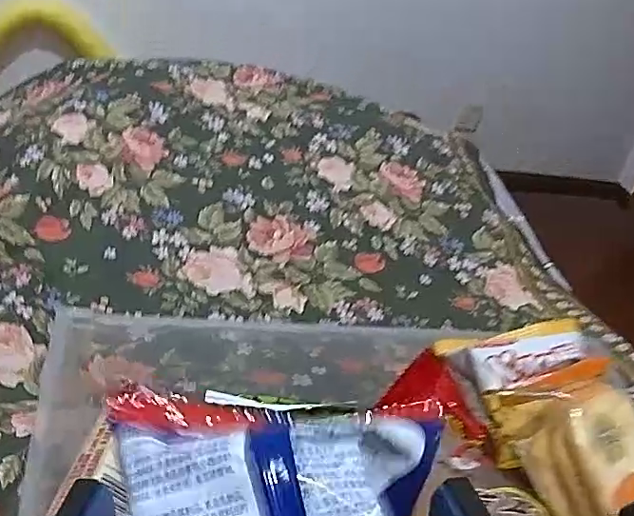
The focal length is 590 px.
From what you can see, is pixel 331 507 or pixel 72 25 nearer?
pixel 331 507

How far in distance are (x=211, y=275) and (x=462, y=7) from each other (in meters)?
1.392

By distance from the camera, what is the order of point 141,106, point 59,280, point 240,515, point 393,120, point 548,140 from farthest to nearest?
1. point 548,140
2. point 393,120
3. point 141,106
4. point 59,280
5. point 240,515

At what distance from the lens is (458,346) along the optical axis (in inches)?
9.11

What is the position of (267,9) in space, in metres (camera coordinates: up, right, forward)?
(0.619, -0.113, 1.363)

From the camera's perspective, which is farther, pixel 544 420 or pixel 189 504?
pixel 544 420

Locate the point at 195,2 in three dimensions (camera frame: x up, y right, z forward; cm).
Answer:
(61.9, -27.7, 129.0)

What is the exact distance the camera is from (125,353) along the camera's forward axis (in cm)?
21.0

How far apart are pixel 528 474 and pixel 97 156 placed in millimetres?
431

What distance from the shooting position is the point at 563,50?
5.558ft

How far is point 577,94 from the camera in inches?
71.89

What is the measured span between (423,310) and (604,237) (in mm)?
1723

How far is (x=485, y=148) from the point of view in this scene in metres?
1.847

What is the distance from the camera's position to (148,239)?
43.6 centimetres

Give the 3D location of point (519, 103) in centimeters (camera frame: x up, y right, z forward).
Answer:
(51.3, 65.6, 178.3)

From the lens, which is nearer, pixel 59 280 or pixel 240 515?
pixel 240 515

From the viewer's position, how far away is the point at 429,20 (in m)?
1.508

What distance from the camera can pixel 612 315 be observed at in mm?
1516

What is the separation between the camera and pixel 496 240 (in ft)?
1.801

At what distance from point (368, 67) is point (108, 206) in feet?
4.061

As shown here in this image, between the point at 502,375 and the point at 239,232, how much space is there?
1.001 ft

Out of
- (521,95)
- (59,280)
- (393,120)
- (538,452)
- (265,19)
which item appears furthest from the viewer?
(521,95)

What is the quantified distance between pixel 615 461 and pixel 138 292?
32.0 cm
